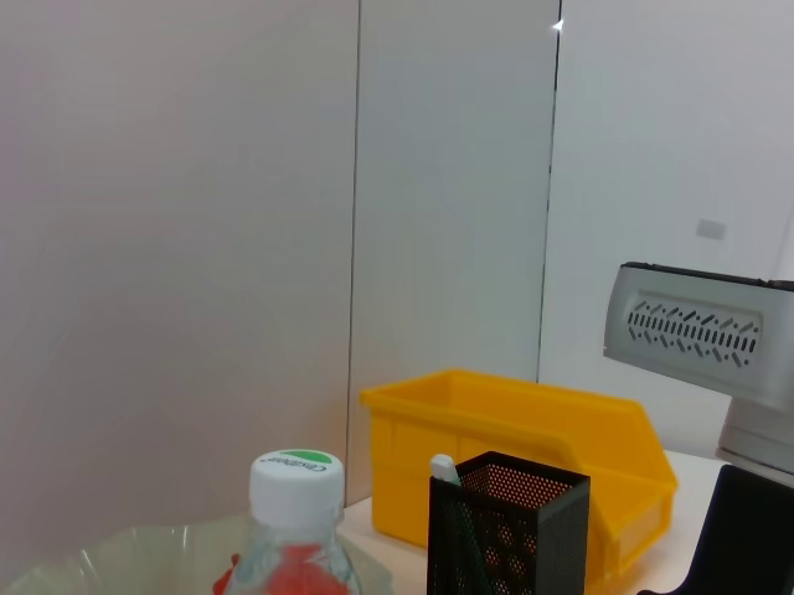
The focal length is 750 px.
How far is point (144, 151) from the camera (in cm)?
46.7
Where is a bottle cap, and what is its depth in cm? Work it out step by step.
Position in the image: (295, 484)
Edge pixels: (251, 489), (343, 489)
Size in pixels = 343 - 251 = 92 px
Physical size ~ 3.0 cm
Distance from the camera = focal length * physical size / size in pixels = 750 * 3.0 / 92 = 24.5 cm
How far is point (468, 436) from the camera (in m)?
0.552
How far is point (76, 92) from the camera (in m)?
0.427
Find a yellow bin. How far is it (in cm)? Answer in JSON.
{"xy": [462, 414], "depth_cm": 55.2}
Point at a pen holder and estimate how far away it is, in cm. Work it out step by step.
Position in the image: (509, 529)
Edge pixels: (430, 522), (587, 526)
Size in pixels = sqrt((587 - 430)**2 + (526 - 522)**2) = 157 px
Physical size ~ 9.5 cm
Distance from the camera = focal length * physical size / size in pixels = 750 * 9.5 / 157 = 45.4 cm
